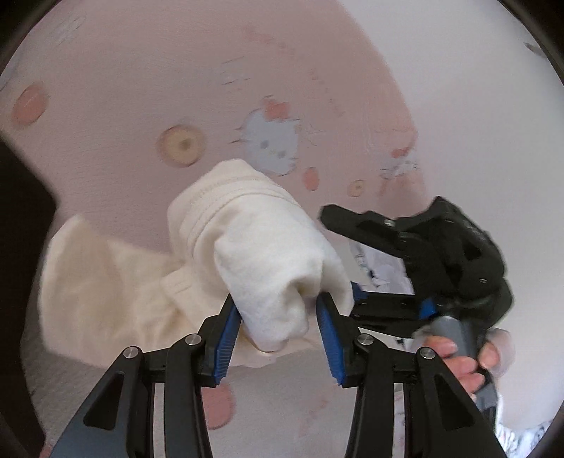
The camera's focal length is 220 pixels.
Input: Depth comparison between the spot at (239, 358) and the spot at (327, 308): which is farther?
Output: The spot at (239, 358) is more distant.
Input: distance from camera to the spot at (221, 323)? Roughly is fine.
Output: I'd say 4 inches.
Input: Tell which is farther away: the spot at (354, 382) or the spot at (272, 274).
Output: That's the spot at (272, 274).
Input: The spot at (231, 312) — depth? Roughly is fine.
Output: I'd say 4 inches.
